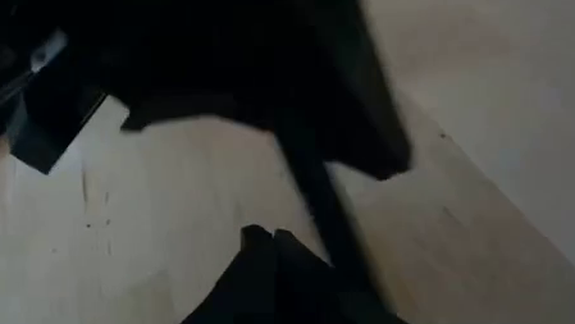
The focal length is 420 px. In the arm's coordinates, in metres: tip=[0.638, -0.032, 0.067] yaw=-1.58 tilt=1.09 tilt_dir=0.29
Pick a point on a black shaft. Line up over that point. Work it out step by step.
Black shaft: at (327, 205)
Where the gripper would land: (337, 310)
Offset right in the picture ~ 0.017 m (measured parallel to the ground, though from here the point appears left of the landing spot)
Offset up in the picture ~ 0.007 m
Picture right, in the arm's axes = (cos(yaw), sin(yaw)) = (cos(-1.58), sin(-1.58)) = (-0.009, -1.000)
Picture up, in the arm's axes = (-sin(yaw), cos(yaw)) = (1.000, -0.009)
Move = offset right * picture right + offset up * picture up = 0.017 * (-0.009, -1.000) + 0.007 * (1.000, -0.009) = (0.007, -0.017) m
Target = tip + move = (0.638, -0.032) + (0.007, -0.017) = (0.645, -0.049) m
Distance to move = sqrt(0.007**2 + (-0.017)**2) = 0.018 m
Lined up before the move (within 0.02 m)? 0.018 < 0.02, so yes
